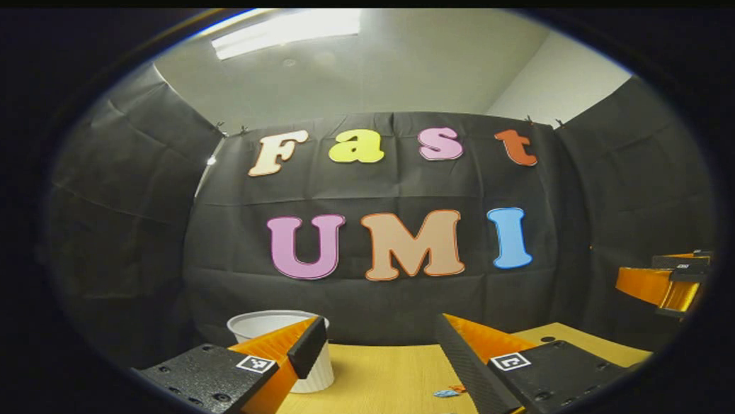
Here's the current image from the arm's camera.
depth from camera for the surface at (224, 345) approximately 0.571 meters
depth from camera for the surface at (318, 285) approximately 0.586 meters
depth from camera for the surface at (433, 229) approximately 0.593 meters
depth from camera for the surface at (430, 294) approximately 0.555 meters
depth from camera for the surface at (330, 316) approximately 0.564 meters
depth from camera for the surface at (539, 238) approximately 0.557 meters
